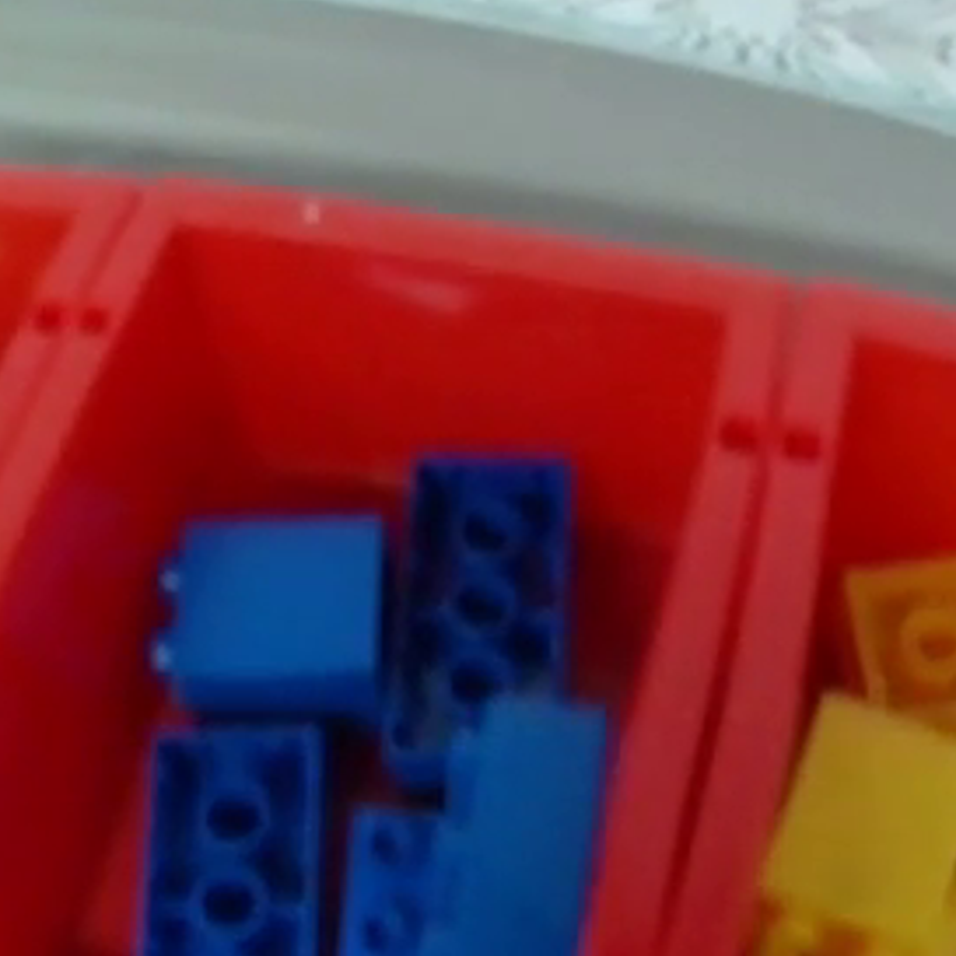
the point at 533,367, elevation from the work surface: 5 centimetres
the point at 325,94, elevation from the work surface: 0 centimetres
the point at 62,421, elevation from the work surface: 8 centimetres
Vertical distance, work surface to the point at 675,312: 7 centimetres
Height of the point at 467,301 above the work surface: 7 centimetres
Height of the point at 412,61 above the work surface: 0 centimetres
